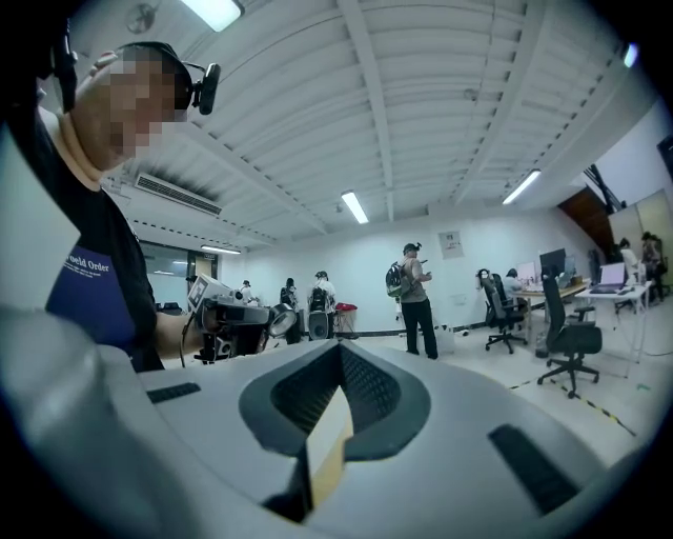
Q: If you measured from the camera, would the spot at x=293, y=203 or the spot at x=380, y=330 be closer? Reply in plain English.
A: The spot at x=293, y=203 is closer.
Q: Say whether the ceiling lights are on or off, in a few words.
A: They are on.
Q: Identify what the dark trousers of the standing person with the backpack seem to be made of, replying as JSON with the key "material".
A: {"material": "fabric"}
Q: The person at x=415, y=298 — depth? Use m. Roughly is fine. Reply in plain English.
A: Looks like 2.0 metres.
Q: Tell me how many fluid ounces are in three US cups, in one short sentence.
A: Three US cups hold 24 US fluid ounces.
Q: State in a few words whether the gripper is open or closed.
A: Closed, or nearly so
